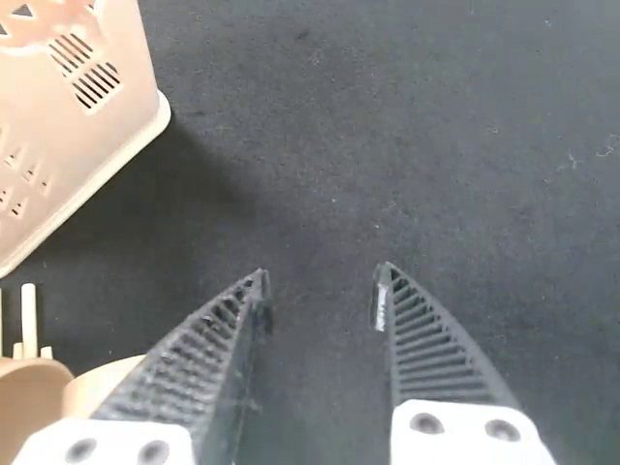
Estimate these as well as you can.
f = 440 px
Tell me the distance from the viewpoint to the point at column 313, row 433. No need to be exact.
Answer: I'd say 20 centimetres.
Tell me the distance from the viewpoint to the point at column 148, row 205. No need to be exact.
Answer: I'd say 24 centimetres.
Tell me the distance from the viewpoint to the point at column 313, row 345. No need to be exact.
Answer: I'd say 21 centimetres.
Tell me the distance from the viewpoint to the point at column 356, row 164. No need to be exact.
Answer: I'd say 25 centimetres.
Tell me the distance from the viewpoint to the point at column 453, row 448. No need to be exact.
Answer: I'd say 8 centimetres.
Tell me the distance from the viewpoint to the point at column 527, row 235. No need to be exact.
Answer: I'd say 23 centimetres.
